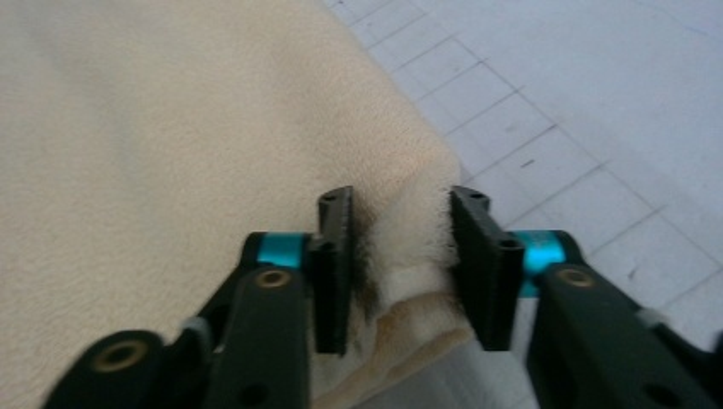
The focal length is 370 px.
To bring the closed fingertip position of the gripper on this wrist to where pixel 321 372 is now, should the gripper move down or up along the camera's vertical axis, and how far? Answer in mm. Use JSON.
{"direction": "down", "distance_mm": 33}

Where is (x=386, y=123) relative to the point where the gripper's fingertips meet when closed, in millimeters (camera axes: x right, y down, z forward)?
(-1, -31, 2)

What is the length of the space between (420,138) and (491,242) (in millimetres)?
45

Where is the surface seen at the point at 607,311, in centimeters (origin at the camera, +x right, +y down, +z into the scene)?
(3.9, 1.7, 5.9)

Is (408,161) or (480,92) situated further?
(480,92)

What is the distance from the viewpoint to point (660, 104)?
11.6 cm

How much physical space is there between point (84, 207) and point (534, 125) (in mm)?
168

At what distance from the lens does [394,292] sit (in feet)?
0.279

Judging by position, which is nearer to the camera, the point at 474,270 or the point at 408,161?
the point at 474,270

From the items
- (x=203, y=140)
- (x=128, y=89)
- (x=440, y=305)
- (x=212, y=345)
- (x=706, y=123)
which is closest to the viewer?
(x=212, y=345)

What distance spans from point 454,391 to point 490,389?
1.6 cm

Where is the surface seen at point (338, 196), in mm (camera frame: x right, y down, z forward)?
(-6, -2, 96)

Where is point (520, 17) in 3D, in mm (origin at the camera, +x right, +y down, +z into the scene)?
(63, -73, 145)

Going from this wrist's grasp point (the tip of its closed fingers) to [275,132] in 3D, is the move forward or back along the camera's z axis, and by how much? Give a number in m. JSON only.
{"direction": "forward", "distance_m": 0.025}

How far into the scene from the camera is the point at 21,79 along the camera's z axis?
192 mm

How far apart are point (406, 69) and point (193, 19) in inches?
4.68

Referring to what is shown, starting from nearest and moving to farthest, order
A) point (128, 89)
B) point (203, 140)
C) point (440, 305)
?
point (440, 305) < point (203, 140) < point (128, 89)

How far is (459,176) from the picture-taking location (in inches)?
4.21

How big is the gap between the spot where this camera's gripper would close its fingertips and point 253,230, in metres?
0.042

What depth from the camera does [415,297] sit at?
86 mm

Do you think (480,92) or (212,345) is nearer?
(212,345)

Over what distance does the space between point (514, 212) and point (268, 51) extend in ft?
0.411

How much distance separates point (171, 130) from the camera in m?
0.156

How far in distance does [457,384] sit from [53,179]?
0.583 feet

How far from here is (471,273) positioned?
81 millimetres

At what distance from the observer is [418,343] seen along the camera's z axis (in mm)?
84

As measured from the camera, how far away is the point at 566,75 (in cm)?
12.8
